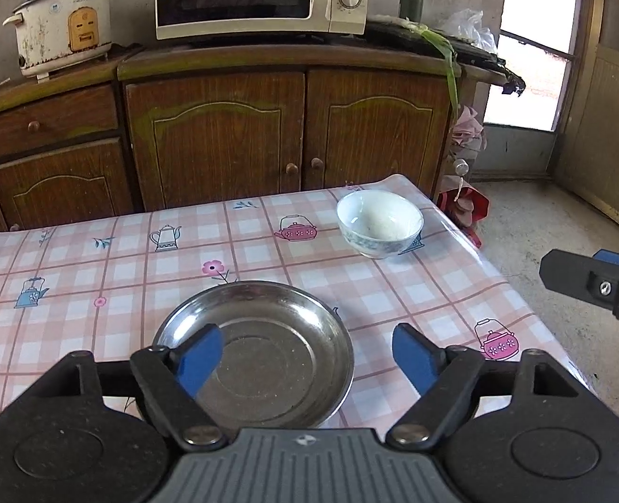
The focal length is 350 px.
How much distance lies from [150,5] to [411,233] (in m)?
1.021

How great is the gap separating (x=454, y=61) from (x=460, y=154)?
38.4 cm

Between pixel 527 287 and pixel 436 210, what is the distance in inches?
31.87

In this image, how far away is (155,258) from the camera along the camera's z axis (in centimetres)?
49.2

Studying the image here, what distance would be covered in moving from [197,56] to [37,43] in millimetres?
441

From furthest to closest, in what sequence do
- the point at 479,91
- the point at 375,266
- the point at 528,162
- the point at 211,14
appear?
the point at 528,162, the point at 479,91, the point at 211,14, the point at 375,266

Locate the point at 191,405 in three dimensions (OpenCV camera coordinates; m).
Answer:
(-0.026, 0.034, 0.071)

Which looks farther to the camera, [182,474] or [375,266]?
[375,266]

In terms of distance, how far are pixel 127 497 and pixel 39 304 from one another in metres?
0.506

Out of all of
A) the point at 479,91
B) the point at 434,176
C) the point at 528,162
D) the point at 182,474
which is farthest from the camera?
the point at 528,162

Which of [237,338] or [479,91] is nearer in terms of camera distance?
[237,338]

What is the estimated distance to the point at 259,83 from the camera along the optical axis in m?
0.643

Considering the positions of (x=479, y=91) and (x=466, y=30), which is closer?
(x=466, y=30)

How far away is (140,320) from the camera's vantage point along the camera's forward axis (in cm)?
40.2

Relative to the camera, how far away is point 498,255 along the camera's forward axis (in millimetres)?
1266

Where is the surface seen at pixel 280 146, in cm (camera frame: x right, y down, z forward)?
(-6.2, -22.6, 73.9)

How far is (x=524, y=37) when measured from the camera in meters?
1.333

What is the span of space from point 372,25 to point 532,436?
992 mm

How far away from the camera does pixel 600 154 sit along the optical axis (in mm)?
1525

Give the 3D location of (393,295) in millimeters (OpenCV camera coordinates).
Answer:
(113, 60, 464)

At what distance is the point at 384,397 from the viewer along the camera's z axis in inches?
13.57

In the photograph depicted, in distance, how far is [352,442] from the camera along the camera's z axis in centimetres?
5.9

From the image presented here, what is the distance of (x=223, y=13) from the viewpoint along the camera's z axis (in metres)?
0.594
